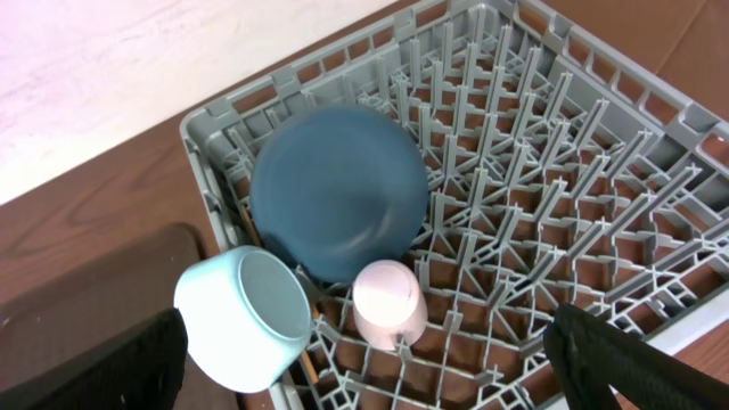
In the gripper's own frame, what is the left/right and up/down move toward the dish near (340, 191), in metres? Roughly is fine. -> 0.02 to the left, then 0.07 down
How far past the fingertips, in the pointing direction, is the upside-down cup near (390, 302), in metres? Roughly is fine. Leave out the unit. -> 0.17
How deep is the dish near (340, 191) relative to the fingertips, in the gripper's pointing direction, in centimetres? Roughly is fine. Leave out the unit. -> 26
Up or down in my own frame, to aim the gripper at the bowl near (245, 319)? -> down
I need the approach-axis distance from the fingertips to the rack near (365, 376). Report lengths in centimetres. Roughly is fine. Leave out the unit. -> 20
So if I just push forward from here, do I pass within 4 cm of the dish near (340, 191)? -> no
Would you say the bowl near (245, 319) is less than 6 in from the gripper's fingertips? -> no
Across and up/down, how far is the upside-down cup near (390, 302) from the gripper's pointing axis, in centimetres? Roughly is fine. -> 2 to the right, then 13 down
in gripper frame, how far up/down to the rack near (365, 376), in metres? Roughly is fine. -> 0.25 down
